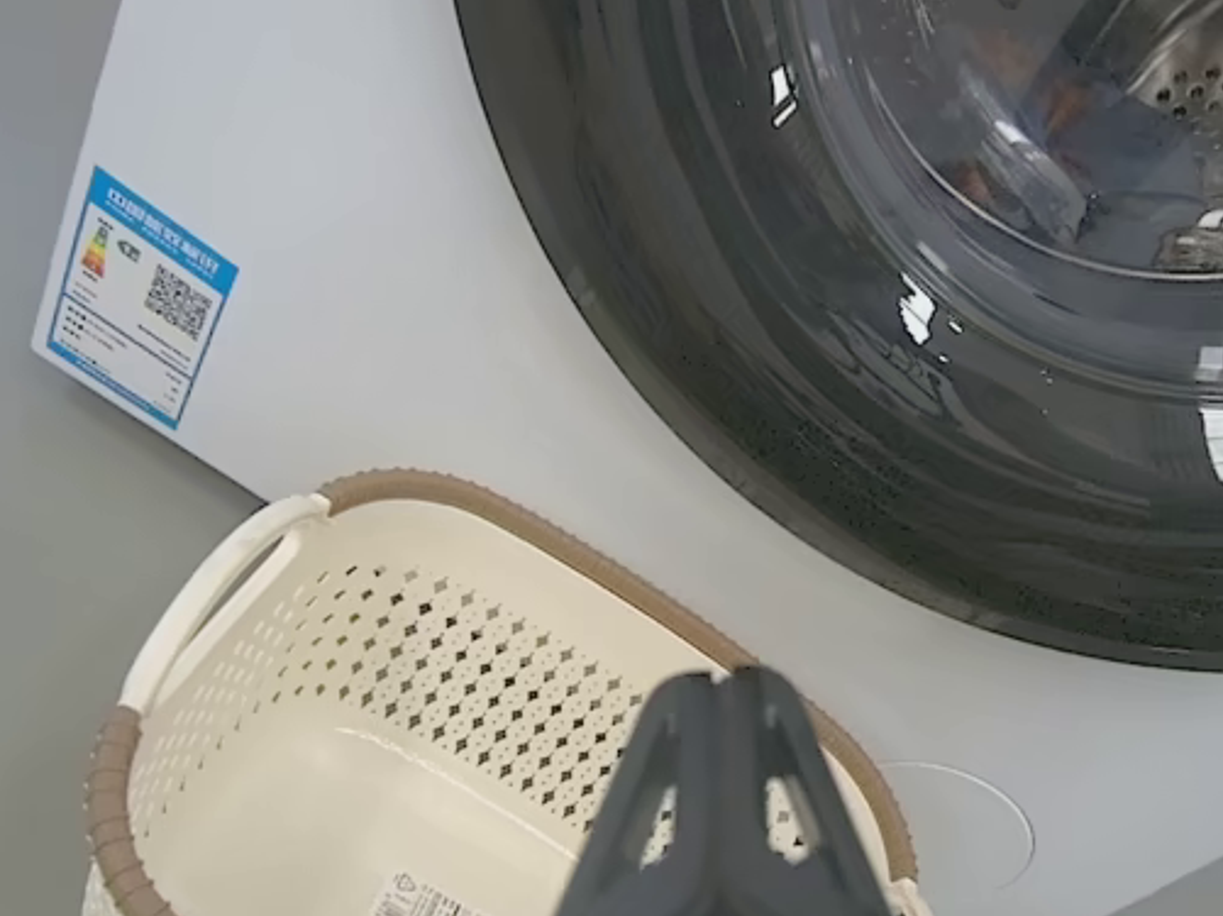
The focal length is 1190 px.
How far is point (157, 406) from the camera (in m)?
0.530
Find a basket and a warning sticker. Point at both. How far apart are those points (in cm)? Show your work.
Basket: pixel (406, 655), depth ~ 51.9 cm
Warning sticker: pixel (145, 277), depth ~ 48.8 cm
Offset in the image plane ~ 18.9 cm
Depth offset = 51.9 - 48.8 = 3.1 cm
Total distance = sqrt(offset in the image plane**2 + depth offset**2) = sqrt(18.9**2 + 3.1**2) = 19.2 cm
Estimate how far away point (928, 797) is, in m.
0.569
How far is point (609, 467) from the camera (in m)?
0.489
